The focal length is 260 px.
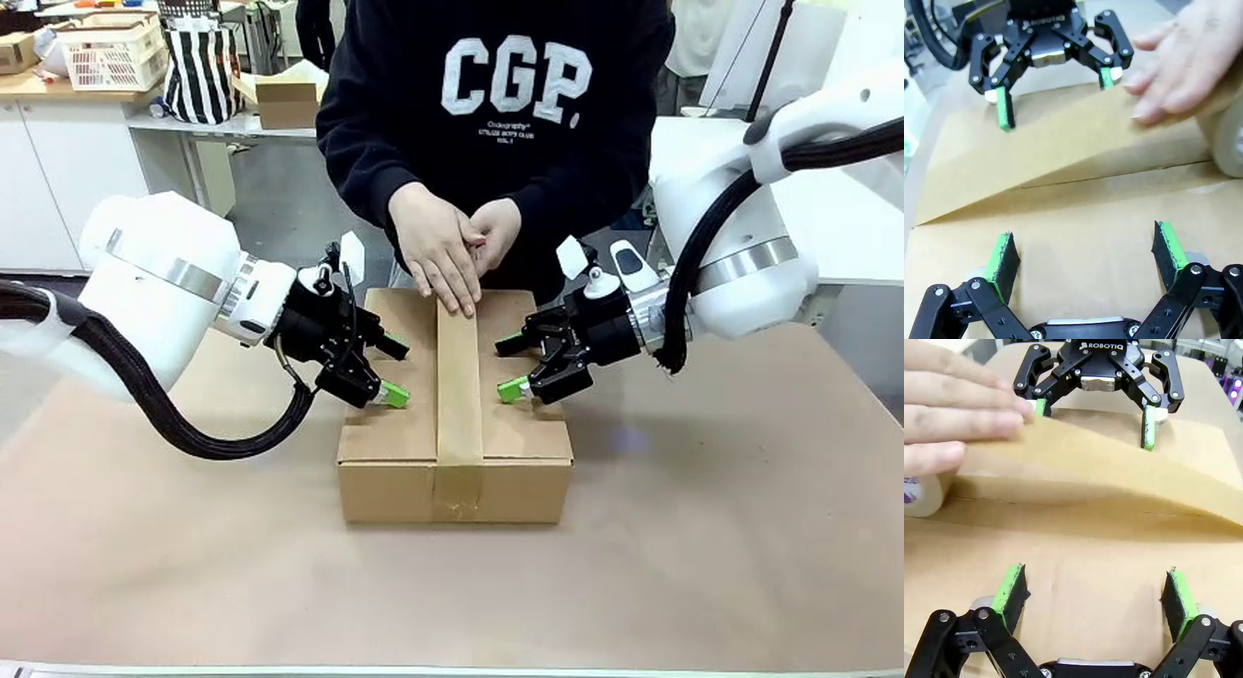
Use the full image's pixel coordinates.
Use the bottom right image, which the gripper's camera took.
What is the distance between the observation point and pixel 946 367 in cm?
11.1

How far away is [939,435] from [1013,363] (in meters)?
0.56

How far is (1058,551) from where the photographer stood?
0.16 m

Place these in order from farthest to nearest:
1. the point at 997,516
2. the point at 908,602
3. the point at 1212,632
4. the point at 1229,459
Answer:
1. the point at 1229,459
2. the point at 997,516
3. the point at 908,602
4. the point at 1212,632

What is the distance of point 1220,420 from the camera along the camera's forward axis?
1.377 feet

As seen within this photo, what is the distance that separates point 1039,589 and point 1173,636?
0.268 ft

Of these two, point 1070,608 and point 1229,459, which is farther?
point 1229,459

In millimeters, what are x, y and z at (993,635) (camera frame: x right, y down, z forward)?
(-29, 46, 82)

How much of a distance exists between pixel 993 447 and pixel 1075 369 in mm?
122

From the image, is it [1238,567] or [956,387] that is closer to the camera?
[956,387]

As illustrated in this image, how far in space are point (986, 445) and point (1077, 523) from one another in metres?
0.08

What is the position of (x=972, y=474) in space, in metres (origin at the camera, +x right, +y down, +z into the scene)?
(-0.077, -0.026, 0.184)

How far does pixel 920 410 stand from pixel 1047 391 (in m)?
0.12

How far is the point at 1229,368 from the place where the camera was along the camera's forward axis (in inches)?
53.51

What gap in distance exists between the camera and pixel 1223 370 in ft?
3.96

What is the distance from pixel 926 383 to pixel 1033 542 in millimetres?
118

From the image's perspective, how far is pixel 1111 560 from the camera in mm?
155

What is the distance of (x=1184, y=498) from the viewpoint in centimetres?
16.2

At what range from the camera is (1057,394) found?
0.22m

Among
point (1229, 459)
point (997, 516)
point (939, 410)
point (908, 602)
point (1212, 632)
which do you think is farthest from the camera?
point (1229, 459)

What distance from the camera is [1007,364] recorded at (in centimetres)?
56.0

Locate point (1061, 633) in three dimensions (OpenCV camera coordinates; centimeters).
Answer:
(-0.7, 7.0, 13.2)

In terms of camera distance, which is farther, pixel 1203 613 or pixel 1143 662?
pixel 1143 662
